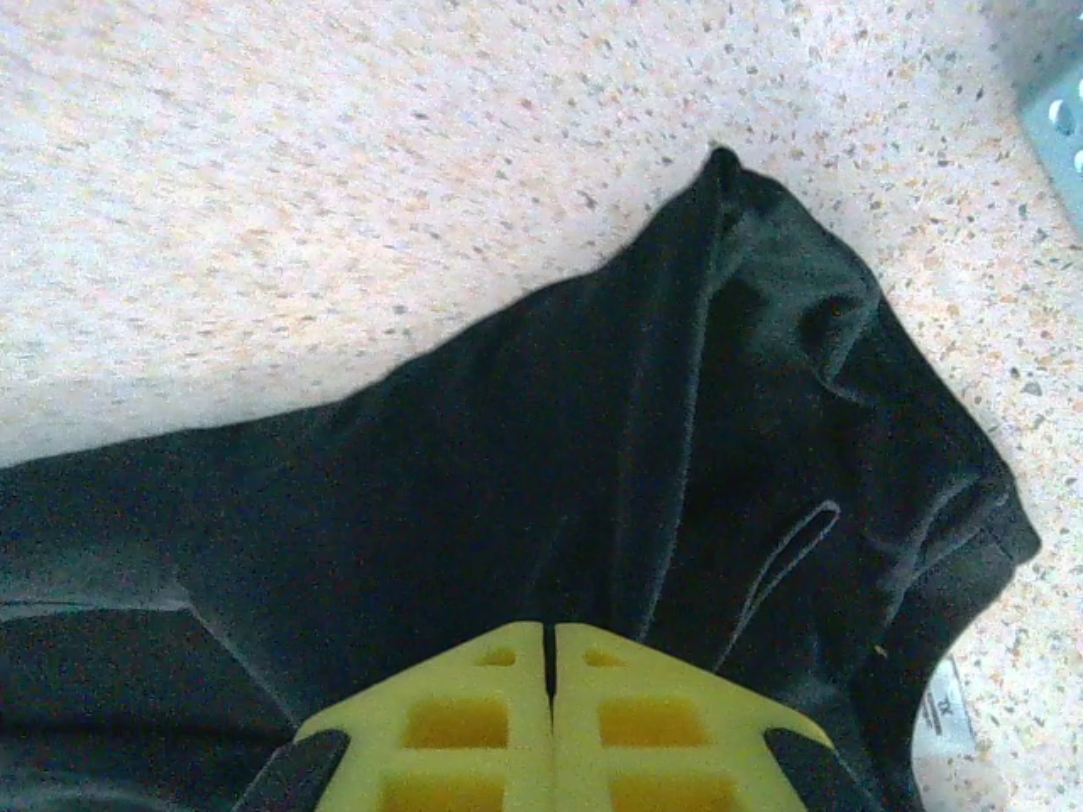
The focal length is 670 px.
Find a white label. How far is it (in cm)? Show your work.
Pixel: (941, 728)
Edge pixels: (940, 664), (944, 755)
Apparent span = √((944 - 940)² + (755 - 664)²) = 91 px
Actual span ≈ 3.0 cm
Distance = focal length × actual span / apparent span = 670 × 3.0 / 91 = 22.1 cm
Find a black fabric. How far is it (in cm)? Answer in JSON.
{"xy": [720, 457], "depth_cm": 21.2}
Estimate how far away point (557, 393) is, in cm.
21.9
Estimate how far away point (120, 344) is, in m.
0.271
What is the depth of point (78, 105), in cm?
27.0
